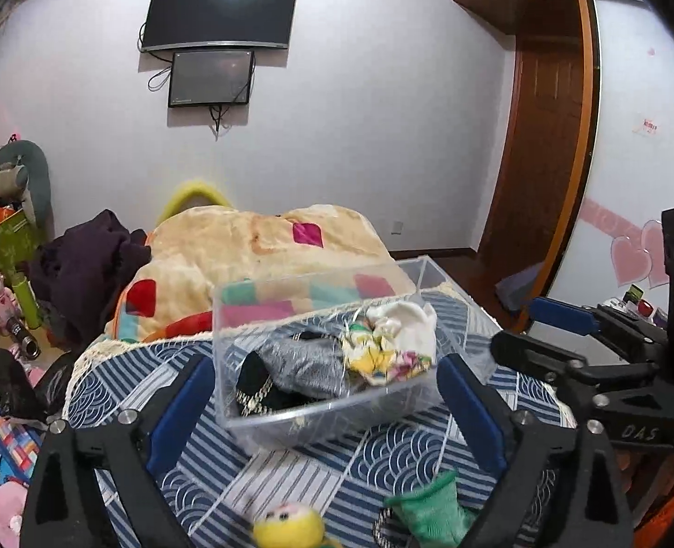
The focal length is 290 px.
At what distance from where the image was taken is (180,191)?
128.6cm

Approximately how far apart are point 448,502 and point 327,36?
5.761 feet

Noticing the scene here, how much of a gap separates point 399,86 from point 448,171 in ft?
2.402

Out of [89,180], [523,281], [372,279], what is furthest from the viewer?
[523,281]

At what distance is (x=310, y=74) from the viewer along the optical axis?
1.240 meters

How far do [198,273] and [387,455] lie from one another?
56.6 centimetres

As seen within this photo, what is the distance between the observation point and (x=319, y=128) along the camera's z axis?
1419 mm

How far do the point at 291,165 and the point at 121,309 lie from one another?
3.968 ft

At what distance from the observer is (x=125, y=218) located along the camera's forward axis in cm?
121.4

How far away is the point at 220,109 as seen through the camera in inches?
45.95

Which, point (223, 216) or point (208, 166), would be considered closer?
point (223, 216)

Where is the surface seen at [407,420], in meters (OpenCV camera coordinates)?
(0.068, 0.139, 0.242)

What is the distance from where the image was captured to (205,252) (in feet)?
2.153

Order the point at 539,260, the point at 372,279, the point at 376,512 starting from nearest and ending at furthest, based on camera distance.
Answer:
the point at 376,512, the point at 372,279, the point at 539,260

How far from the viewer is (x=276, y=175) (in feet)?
4.815

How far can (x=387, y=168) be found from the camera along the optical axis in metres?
1.704

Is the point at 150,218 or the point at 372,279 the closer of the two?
the point at 372,279

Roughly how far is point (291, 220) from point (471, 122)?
1.764m

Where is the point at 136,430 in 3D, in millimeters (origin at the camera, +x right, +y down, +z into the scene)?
(-56, 45, 58)

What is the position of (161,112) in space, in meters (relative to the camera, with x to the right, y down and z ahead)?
(-0.851, -0.799, 1.043)

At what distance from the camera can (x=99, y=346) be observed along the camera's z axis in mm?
279

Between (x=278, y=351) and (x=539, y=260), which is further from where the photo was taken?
(x=539, y=260)

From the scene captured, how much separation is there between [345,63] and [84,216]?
65.39 inches
